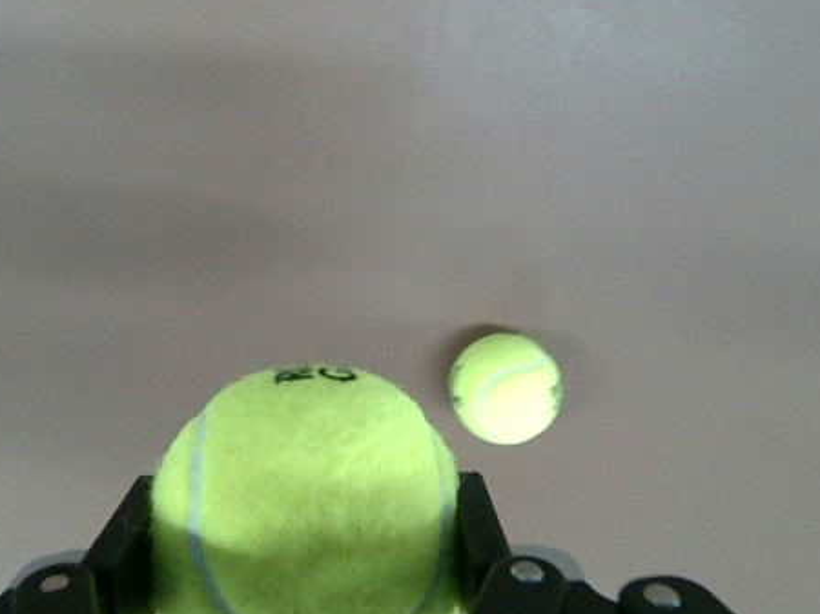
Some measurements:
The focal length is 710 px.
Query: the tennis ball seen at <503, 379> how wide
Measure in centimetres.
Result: Roughly 6.7 centimetres.
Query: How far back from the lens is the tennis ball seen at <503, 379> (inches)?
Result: Approximately 16.7 inches.
